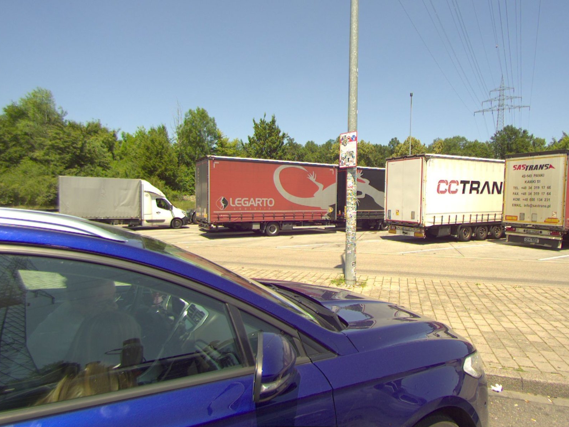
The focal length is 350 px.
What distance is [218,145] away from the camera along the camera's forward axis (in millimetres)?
41803

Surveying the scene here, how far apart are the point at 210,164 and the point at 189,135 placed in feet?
82.7

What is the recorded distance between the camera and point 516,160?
15.2 metres

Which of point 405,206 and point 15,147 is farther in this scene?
point 15,147

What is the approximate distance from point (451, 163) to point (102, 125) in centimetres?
4987

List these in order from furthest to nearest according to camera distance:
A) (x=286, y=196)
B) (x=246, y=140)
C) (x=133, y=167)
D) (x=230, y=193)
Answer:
(x=246, y=140), (x=133, y=167), (x=286, y=196), (x=230, y=193)

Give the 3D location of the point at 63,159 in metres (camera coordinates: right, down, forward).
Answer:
(-22.46, -5.31, 37.20)

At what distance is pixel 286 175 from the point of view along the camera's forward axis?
19.5m

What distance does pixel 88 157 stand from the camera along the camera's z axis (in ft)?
128

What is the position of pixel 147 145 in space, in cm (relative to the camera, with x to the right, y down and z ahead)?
(-1450, -691, 3823)

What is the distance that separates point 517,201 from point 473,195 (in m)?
2.28

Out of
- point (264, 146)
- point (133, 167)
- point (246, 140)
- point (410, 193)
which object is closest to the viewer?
point (410, 193)

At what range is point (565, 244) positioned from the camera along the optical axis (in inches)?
588

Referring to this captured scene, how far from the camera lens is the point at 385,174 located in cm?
1742

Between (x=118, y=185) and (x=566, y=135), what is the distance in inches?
1723

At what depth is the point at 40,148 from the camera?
3875 cm

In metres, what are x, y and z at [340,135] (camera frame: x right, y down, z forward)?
(1.06, -1.42, 6.56)

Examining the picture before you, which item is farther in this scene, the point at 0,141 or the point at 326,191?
the point at 0,141

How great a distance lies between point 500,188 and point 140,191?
20405 mm

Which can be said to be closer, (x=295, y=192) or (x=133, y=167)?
(x=295, y=192)

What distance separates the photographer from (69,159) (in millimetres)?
37387

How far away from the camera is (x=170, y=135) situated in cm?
4640

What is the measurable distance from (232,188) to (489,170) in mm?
13370
